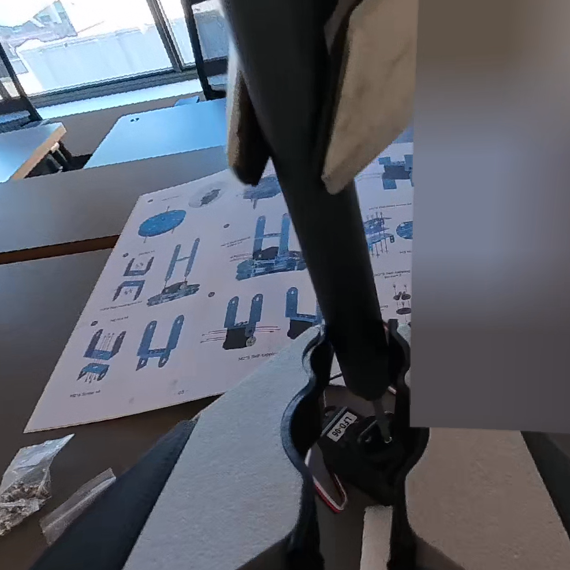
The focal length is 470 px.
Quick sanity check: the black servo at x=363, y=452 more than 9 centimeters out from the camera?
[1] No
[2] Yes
[2] Yes
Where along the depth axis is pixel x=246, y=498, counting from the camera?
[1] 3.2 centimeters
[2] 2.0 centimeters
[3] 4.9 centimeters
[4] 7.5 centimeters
[4] 7.5 centimeters
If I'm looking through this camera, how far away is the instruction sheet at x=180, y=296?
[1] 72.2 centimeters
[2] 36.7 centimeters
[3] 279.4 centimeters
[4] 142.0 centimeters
[2] 36.7 centimeters
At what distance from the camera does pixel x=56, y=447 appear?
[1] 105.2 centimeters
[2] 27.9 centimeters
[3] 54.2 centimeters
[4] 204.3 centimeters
[2] 27.9 centimeters
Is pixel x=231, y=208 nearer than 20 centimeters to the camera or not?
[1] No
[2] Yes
[1] No
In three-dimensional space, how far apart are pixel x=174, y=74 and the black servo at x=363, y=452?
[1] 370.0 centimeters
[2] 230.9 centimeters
[1] 370.0 centimeters
